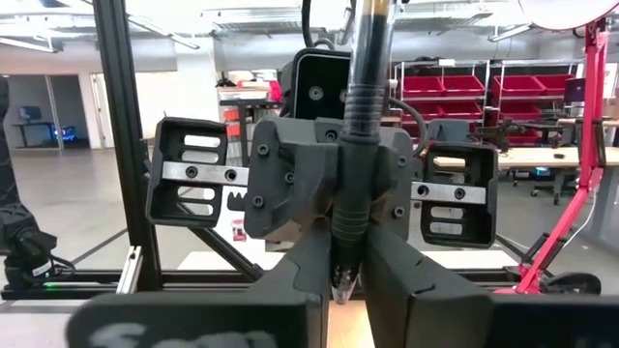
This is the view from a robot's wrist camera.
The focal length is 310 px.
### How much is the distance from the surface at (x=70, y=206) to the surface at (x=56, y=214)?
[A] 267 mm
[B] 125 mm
A

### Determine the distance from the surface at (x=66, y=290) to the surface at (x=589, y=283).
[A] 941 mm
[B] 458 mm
A

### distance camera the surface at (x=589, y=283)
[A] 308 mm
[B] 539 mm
B

